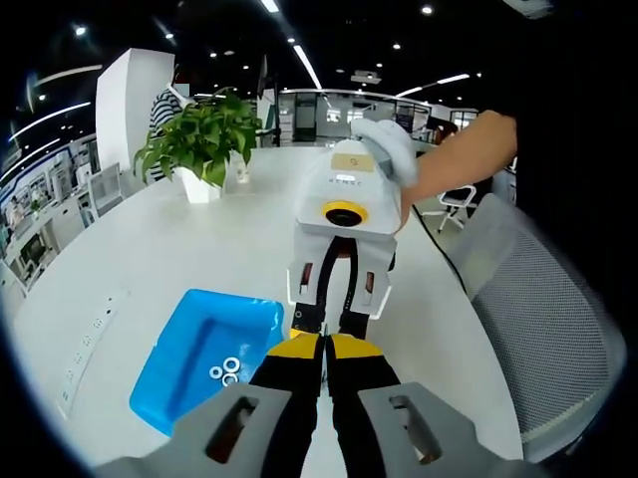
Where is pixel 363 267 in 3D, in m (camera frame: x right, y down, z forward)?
(0.032, 0.022, 0.165)

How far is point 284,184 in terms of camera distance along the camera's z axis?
2.341ft

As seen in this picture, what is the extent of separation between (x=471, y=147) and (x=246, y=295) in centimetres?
35.2

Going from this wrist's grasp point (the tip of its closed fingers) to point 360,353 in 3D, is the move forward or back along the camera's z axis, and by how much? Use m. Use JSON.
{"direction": "back", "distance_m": 0.030}

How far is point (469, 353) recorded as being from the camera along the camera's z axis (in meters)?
0.191

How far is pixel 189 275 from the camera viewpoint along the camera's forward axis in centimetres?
30.2

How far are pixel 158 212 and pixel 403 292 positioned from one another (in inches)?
27.83

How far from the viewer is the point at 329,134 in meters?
5.608

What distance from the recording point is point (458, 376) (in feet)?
0.548

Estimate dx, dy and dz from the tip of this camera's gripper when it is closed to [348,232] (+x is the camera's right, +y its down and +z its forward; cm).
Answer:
(1.6, -6.4, 4.2)

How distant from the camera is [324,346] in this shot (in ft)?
0.348

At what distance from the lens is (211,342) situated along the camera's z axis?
0.205 metres

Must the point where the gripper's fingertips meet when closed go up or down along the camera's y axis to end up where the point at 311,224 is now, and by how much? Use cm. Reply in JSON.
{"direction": "up", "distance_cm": 7.0}

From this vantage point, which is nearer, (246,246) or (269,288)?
(269,288)

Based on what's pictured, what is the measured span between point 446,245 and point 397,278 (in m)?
1.769

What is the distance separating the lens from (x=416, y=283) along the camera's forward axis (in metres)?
0.309

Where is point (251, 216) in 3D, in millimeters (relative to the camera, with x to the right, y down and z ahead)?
(-174, -56, 491)

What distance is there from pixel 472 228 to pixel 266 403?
413 millimetres

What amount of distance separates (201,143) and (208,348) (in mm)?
481

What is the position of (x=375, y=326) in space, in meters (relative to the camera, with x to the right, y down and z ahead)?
(0.066, 0.109, 0.243)

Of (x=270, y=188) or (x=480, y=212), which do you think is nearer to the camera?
(x=480, y=212)

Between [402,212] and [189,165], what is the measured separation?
482 mm

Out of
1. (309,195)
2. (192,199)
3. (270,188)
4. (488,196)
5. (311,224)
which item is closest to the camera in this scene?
(309,195)

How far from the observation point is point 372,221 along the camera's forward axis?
13.2 centimetres

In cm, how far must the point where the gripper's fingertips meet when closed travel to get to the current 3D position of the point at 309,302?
4.8

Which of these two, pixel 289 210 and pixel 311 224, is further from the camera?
pixel 289 210

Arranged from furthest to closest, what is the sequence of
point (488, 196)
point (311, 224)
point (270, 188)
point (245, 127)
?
point (270, 188) > point (245, 127) > point (488, 196) > point (311, 224)
